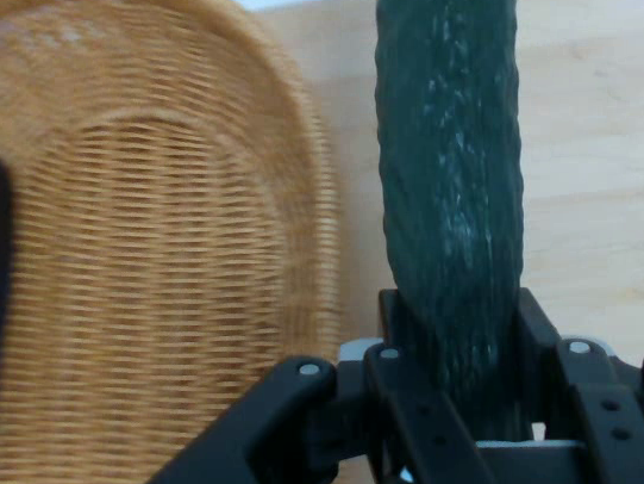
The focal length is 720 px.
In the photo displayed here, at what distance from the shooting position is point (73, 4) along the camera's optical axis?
0.35 meters

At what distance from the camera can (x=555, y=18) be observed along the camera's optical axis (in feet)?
1.09

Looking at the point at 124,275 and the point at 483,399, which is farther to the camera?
the point at 124,275

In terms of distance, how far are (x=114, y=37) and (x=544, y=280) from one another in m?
0.23

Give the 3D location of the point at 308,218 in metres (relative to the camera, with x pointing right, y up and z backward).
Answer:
(-0.006, 0.011, -0.328)

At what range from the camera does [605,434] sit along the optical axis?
108 mm

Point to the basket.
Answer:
[163, 273]

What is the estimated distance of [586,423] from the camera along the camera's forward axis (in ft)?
0.37

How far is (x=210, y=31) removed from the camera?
332 millimetres

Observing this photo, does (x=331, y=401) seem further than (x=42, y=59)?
No

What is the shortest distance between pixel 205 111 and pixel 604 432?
0.28 m

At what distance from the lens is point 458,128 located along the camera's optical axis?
173 mm

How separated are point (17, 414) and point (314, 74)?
21.6 centimetres

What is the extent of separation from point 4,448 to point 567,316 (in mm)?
264

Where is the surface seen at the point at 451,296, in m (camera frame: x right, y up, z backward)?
(0.031, -0.013, -0.171)

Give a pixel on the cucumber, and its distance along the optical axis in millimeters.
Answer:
[450,177], 172 millimeters

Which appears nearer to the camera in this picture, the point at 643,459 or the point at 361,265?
the point at 643,459

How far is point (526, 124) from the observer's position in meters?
0.32

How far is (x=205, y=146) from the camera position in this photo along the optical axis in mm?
355
